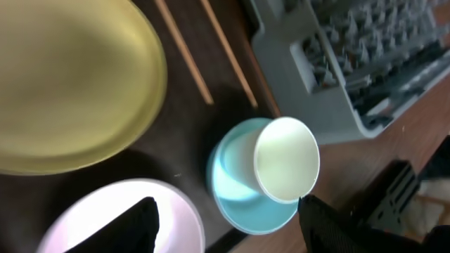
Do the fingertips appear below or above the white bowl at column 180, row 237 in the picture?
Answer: above
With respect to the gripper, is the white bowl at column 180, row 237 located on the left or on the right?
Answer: left
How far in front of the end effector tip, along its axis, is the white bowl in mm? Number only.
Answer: 73
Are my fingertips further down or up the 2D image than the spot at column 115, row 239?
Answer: up
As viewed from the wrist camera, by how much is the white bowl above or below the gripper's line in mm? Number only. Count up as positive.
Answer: -113
